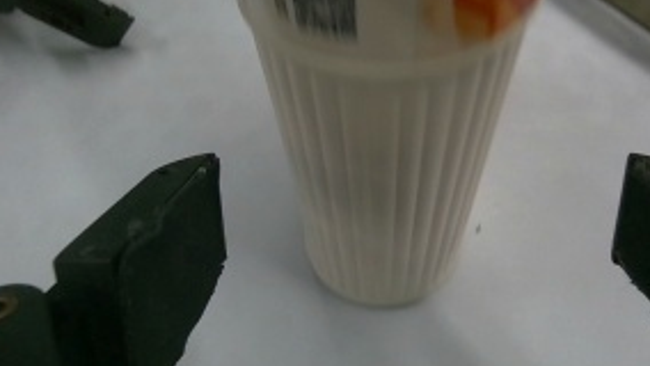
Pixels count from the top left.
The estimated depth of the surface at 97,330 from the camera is 6.7 cm.
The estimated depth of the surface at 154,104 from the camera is 22.6 cm.
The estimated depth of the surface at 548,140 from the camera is 19.5 cm.
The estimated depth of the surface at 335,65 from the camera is 9.0 cm.
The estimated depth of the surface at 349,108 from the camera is 9.8 cm.
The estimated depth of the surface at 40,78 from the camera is 24.0 cm.
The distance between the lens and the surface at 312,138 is 11.2 cm.
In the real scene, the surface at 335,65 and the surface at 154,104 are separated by 15.7 cm, point to point.
